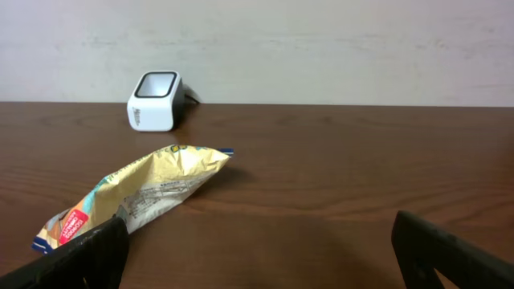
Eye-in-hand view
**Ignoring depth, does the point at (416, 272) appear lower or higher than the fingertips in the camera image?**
Lower

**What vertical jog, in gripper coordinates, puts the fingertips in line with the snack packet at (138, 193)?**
9.4 centimetres down

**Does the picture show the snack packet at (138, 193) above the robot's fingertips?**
Yes

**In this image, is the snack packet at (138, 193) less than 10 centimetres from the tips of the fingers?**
No

